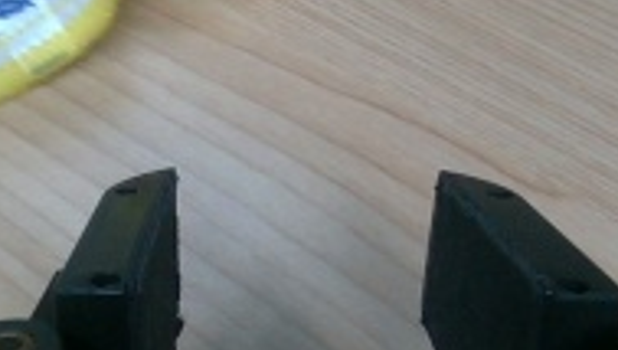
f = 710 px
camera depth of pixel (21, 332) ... 67 mm
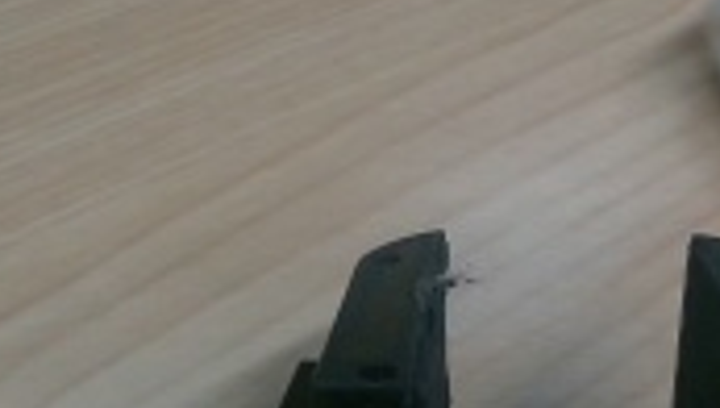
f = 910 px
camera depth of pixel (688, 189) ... 142 mm
